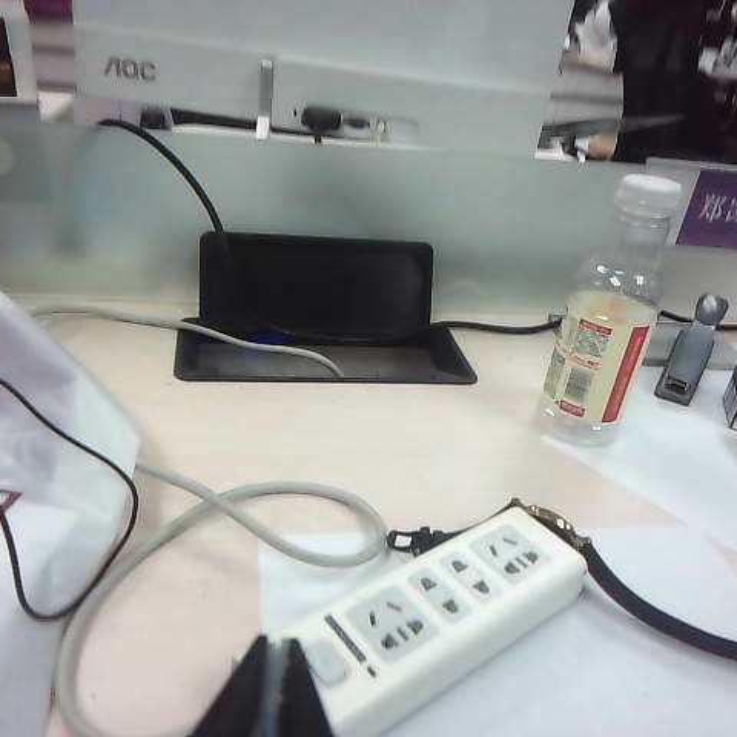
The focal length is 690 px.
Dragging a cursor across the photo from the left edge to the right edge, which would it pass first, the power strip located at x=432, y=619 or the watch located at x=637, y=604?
the power strip
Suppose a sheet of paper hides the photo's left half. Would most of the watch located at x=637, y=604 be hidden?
no
